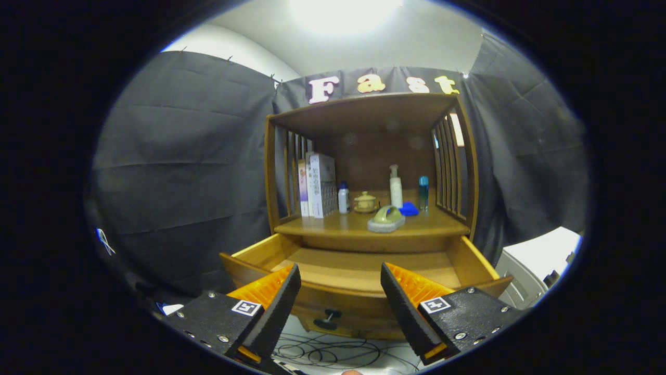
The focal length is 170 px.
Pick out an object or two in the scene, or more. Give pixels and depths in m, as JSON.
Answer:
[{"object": "lidded pot", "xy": [364, 201], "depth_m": 0.613}, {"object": "green-handled brush", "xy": [386, 218], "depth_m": 0.407}, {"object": "blue cloth", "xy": [409, 210], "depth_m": 0.530}]

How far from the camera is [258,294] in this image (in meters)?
0.088

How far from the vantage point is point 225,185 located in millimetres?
856

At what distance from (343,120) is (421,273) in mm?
561

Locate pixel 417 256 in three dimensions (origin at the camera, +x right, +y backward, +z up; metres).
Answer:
(0.233, -0.436, -0.210)

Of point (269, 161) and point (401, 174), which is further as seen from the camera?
point (401, 174)

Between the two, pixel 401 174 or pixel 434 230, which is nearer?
pixel 434 230

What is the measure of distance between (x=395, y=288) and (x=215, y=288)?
1143mm

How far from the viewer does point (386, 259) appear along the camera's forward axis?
44.7 centimetres

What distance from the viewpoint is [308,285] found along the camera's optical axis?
0.219 metres

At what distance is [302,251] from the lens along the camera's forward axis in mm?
536

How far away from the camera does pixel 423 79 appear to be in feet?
3.043

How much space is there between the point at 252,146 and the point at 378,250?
106.2cm

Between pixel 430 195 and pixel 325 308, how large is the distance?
628mm

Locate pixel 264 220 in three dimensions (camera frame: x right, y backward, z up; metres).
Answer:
(-0.493, -1.046, -0.195)

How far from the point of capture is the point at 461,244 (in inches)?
12.16

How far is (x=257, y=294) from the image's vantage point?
0.088 m

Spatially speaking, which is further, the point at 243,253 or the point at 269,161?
the point at 269,161
